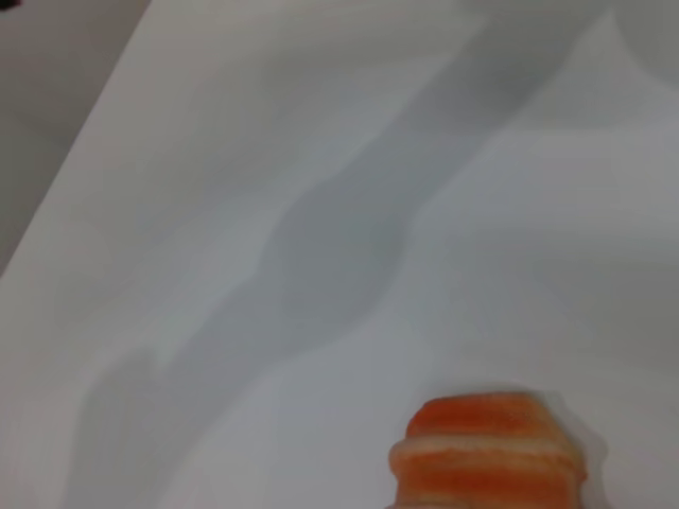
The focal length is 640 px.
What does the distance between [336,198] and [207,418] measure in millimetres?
130

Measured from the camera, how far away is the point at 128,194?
51.0cm

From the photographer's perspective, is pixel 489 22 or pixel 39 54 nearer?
pixel 489 22

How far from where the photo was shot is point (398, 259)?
28.9cm

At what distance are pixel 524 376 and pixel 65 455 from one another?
304mm

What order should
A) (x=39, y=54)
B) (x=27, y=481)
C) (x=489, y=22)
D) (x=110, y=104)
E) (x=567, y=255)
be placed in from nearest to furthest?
(x=567, y=255) < (x=489, y=22) < (x=27, y=481) < (x=110, y=104) < (x=39, y=54)

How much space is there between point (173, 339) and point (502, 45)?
24.1 centimetres

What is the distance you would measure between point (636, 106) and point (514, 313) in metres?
0.091

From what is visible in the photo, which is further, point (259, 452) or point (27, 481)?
point (27, 481)

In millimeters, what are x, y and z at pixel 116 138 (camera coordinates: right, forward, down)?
(-207, 582, -106)

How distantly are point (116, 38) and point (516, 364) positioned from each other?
750mm

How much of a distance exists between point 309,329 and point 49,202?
422 millimetres

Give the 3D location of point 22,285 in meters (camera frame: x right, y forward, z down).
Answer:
(-0.286, 0.572, 0.026)

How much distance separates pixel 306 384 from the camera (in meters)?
0.292

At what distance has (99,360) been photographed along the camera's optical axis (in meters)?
0.425

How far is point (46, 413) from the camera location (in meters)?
0.440

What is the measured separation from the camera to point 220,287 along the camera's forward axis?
37.0cm

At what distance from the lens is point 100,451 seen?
0.377 m

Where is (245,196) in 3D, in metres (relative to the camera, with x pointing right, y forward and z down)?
(-0.062, 0.396, -0.037)

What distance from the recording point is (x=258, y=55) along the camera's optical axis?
0.470 m

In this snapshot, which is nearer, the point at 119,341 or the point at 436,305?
the point at 436,305

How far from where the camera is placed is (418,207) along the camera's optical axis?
295 millimetres

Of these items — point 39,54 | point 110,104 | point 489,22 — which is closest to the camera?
point 489,22
